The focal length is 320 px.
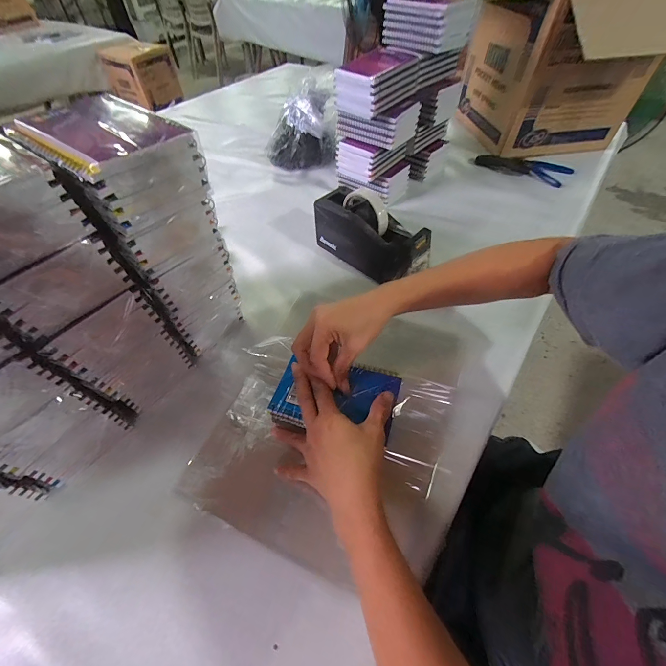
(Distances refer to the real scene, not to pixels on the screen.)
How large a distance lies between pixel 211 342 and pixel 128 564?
255 millimetres

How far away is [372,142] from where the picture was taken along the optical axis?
23.17 inches

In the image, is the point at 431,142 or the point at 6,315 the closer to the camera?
the point at 6,315

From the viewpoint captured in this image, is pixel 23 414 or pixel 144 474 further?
pixel 144 474

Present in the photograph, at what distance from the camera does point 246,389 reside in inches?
16.94

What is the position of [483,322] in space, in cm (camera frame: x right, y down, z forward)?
(21.9, -1.5, 47.0)

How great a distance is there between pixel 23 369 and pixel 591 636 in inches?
17.61

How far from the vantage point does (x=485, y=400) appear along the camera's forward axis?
40.6cm

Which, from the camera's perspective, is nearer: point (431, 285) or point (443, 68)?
point (431, 285)

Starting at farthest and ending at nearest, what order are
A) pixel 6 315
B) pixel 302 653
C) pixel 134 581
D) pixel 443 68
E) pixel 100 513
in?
pixel 443 68 > pixel 100 513 > pixel 134 581 > pixel 302 653 > pixel 6 315

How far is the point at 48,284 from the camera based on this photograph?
24.7 centimetres

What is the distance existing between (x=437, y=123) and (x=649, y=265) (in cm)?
53.9

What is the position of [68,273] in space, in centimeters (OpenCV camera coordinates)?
(-21.6, -4.9, 25.6)

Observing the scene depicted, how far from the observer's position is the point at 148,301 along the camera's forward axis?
12.74 inches

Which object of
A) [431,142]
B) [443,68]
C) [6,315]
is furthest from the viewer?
[431,142]

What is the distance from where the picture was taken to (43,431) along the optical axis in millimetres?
305

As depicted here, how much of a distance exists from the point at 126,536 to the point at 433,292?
1.333 feet

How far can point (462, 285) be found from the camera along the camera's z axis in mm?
348

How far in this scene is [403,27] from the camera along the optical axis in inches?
21.60

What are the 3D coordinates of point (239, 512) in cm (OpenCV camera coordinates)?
(-9.7, 18.7, 33.5)

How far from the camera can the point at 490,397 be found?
1.341 ft

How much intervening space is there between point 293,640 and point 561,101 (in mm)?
996

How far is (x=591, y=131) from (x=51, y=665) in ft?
3.955
